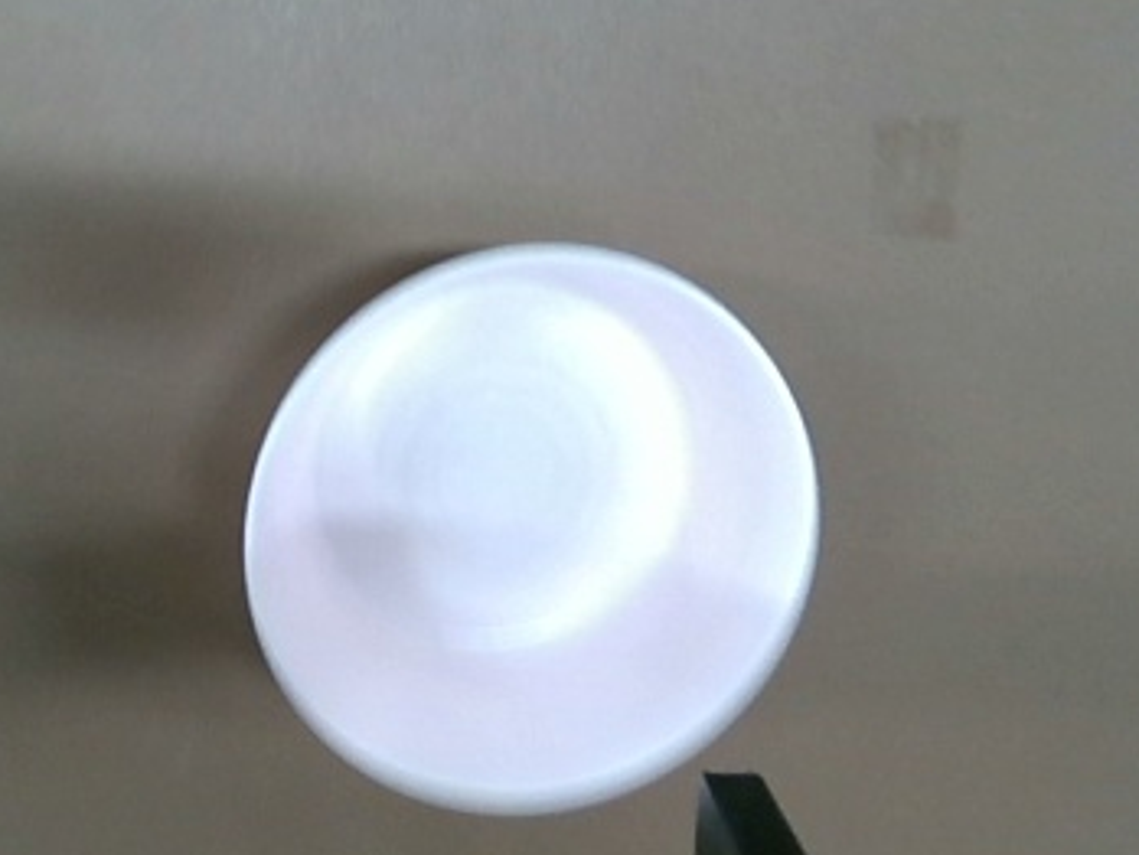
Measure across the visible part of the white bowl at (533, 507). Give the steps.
Physical size ≈ 12.1 cm
Opposite edges: (246, 528), (814, 528)
Size in pixels = 814 − 246 = 568 px
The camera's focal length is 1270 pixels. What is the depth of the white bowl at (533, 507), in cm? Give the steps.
Depth = focal length × physical size / size in pixels = 1270 × 12.1 / 568 = 27.1 cm
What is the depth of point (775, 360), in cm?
29.4
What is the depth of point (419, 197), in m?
0.28
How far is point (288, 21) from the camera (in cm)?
26.5
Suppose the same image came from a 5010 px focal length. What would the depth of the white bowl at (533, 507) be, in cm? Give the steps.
Depth = focal length × physical size / size in pixels = 5010 × 12.1 / 568 = 106.7 cm
